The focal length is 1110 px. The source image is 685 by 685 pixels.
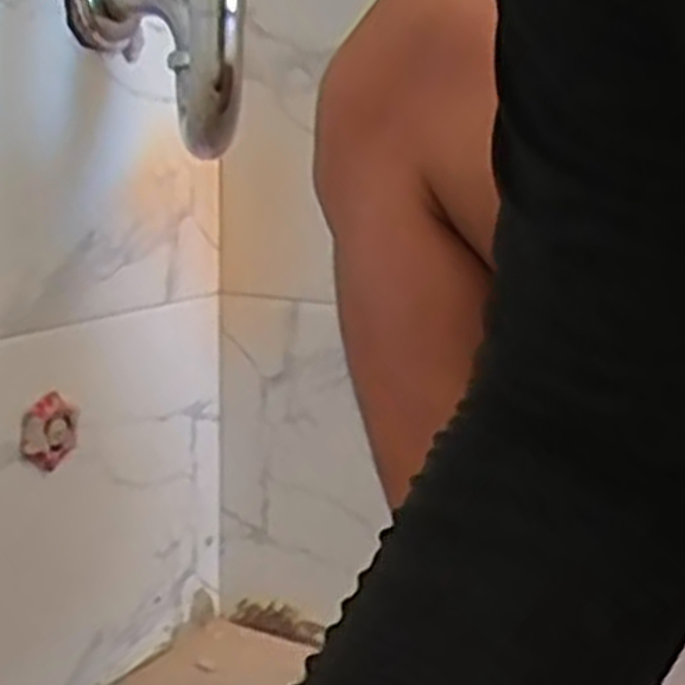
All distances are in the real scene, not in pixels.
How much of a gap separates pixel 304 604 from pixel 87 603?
193 mm

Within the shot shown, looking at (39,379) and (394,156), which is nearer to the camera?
(394,156)

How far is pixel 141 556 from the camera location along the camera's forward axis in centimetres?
86.6

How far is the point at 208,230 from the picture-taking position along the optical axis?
87.6 cm

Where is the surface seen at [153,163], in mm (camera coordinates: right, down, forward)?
(-139, -132, 809)

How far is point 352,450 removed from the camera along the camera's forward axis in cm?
89.6

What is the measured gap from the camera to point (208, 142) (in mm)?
638

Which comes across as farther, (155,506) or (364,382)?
(155,506)

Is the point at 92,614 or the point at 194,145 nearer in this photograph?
the point at 194,145

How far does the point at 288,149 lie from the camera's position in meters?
0.864

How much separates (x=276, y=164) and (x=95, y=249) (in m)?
0.171

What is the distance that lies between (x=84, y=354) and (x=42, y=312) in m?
0.054

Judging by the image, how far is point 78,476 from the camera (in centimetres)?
78.6

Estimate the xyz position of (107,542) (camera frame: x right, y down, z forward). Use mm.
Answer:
(-176, 150, 831)

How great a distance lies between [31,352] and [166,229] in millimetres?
160

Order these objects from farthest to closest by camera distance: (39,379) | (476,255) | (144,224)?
(144,224) → (39,379) → (476,255)

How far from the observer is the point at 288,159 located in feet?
2.852

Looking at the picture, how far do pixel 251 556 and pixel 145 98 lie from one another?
1.290 ft

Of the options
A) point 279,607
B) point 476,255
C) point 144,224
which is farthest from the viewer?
point 279,607

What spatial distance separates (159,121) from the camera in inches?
31.64

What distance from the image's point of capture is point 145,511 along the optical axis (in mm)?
864

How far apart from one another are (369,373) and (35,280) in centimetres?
29.3

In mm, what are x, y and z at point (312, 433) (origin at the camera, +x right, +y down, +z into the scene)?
(-25, 73, 902)
